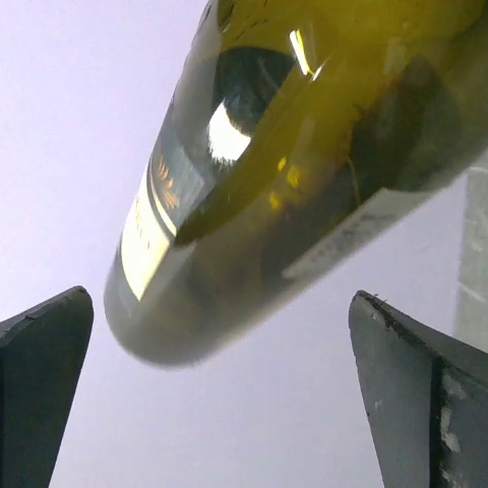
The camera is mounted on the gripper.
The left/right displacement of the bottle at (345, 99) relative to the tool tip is 1.0 inches right.
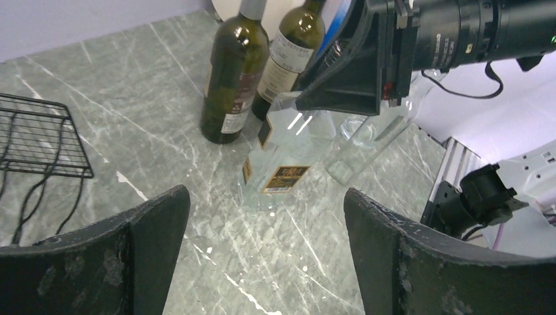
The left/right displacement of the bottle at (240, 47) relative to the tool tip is 1.7 inches left.
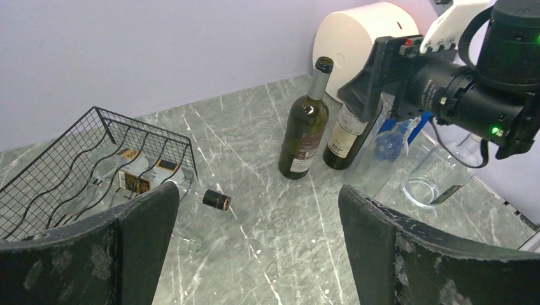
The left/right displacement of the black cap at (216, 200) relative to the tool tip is 3.7 inches left.
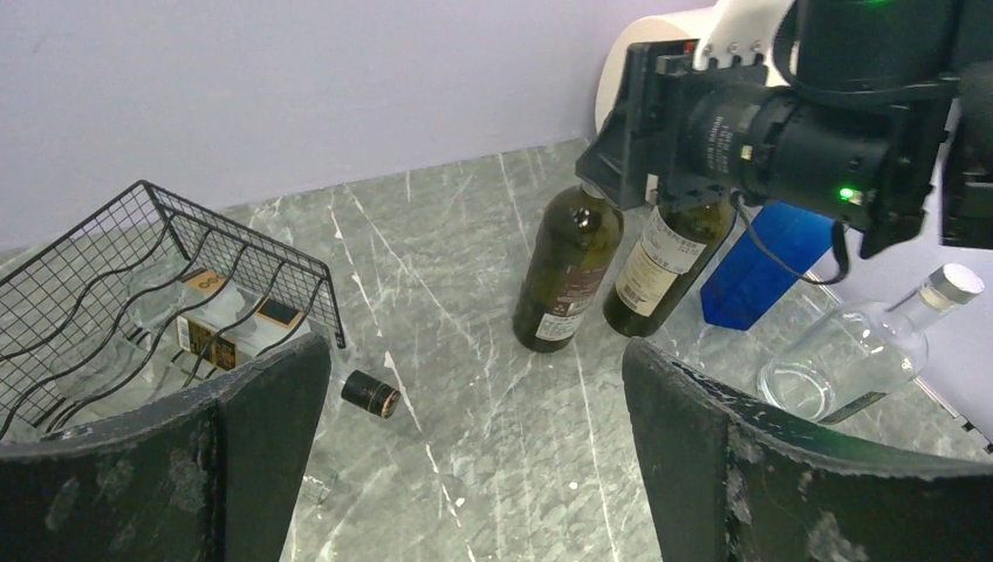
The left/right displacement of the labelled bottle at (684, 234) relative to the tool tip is 7.2 inches right.
